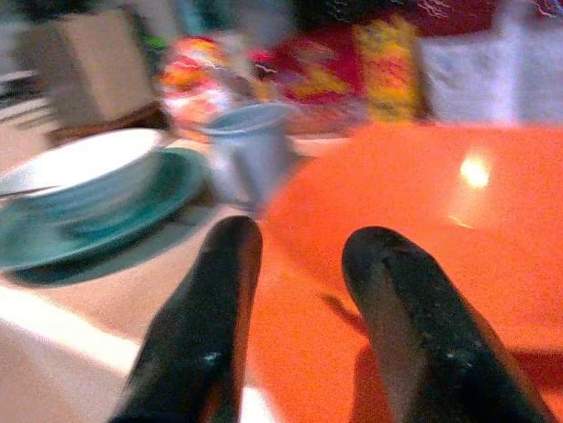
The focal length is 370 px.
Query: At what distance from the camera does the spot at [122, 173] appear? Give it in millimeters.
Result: 294 millimeters
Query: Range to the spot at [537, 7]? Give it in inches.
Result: 11.2 inches
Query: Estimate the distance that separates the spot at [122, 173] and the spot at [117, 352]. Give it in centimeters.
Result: 14.0 centimeters
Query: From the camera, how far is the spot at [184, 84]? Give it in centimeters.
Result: 49.2 centimeters
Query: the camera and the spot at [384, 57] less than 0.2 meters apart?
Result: no
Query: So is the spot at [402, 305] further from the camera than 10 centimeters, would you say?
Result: no
